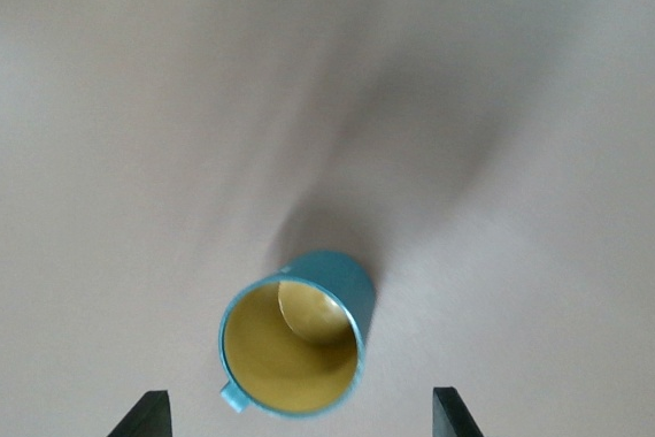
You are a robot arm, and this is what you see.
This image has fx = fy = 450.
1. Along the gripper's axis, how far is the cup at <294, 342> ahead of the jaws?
15.2 centimetres
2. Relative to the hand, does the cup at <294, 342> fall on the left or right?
Left
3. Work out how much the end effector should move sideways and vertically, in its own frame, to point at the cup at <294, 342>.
Left 1.4 centimetres and down 3.5 centimetres
